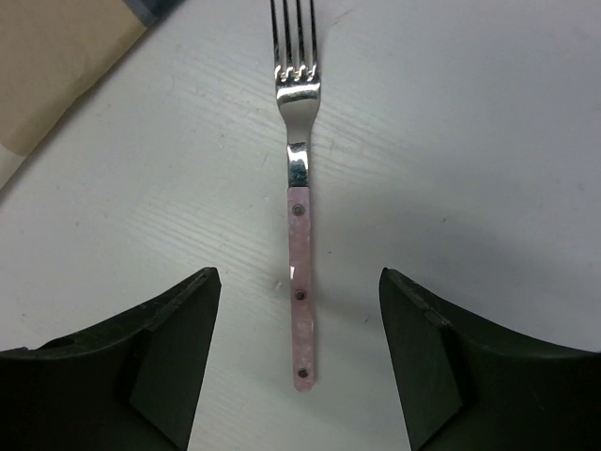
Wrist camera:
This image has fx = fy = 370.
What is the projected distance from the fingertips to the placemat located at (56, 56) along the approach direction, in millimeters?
about 120 millimeters
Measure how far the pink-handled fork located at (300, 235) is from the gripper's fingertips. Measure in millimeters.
about 54 millimeters
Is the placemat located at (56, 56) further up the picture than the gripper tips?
yes
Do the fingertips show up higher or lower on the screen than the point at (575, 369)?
higher
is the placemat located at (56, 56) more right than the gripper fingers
no
